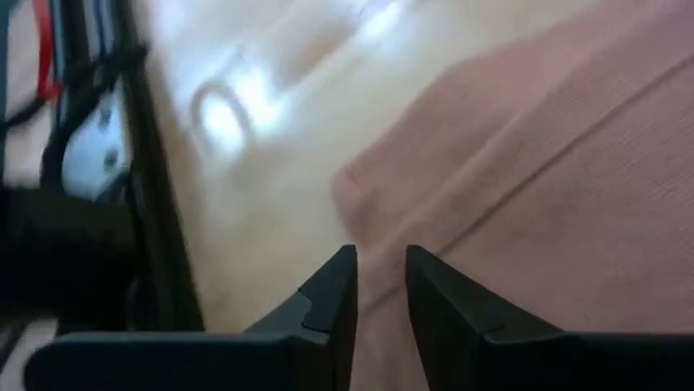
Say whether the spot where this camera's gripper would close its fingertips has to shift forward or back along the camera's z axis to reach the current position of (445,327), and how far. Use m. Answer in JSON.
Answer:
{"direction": "back", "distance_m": 0.037}

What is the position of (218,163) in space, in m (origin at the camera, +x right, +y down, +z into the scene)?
(-0.066, -0.018, 0.177)

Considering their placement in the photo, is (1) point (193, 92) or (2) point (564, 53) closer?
(2) point (564, 53)

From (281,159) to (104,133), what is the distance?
10.6 cm

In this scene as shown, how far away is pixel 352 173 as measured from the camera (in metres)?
0.135

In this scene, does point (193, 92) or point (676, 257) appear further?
point (193, 92)

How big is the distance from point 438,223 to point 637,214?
0.052 m

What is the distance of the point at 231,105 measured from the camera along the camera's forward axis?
0.597 feet

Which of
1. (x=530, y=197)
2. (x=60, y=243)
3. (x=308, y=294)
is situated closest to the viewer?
(x=308, y=294)

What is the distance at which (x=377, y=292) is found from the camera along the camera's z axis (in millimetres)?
116

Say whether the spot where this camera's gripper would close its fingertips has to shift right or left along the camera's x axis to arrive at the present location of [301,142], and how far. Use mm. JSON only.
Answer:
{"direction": "left", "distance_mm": 31}

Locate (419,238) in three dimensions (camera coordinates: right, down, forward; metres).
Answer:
(0.022, 0.013, 0.114)

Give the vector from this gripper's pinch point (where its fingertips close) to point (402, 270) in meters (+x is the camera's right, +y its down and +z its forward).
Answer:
(0.007, 0.004, 0.005)

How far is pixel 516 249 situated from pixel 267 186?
104 mm

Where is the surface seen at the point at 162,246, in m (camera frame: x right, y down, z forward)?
(-0.087, 0.022, 0.162)

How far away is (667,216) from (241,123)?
0.545 ft

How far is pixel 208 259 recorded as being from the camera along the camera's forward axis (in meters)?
0.165

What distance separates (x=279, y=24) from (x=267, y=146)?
0.066 metres

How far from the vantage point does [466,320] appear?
6.2 centimetres

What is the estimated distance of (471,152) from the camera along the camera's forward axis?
0.368 ft

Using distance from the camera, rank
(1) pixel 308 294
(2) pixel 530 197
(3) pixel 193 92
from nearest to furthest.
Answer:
1. (1) pixel 308 294
2. (2) pixel 530 197
3. (3) pixel 193 92

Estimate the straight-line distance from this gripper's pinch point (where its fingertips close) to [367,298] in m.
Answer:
0.017

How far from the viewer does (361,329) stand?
116mm

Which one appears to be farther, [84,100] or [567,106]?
[84,100]

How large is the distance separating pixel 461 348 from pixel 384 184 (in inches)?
2.72

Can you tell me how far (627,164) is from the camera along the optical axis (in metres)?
0.095

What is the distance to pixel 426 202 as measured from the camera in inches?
4.55
